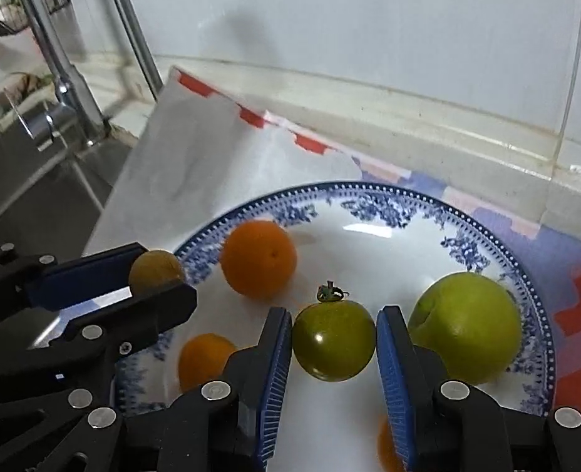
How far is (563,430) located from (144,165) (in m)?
0.246

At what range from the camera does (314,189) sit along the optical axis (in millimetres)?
244

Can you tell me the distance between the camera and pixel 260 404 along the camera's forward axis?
0.080m

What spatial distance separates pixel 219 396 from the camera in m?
0.081

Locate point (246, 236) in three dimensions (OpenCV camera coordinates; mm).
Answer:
(-22, 0, 195)

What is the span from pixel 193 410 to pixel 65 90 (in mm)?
459

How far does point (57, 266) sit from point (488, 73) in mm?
223

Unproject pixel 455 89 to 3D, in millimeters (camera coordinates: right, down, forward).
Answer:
(91, -82, 190)

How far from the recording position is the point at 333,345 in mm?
119

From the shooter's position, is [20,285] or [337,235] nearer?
[20,285]

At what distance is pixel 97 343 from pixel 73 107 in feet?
1.365

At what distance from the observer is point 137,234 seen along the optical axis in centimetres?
25.3

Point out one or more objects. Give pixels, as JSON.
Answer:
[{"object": "orange", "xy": [391, 454]}]

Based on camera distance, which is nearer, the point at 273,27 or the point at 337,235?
the point at 337,235

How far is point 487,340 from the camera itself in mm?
127

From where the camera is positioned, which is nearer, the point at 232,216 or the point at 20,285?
the point at 20,285

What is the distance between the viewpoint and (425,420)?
72 millimetres

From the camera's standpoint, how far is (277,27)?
0.247 meters
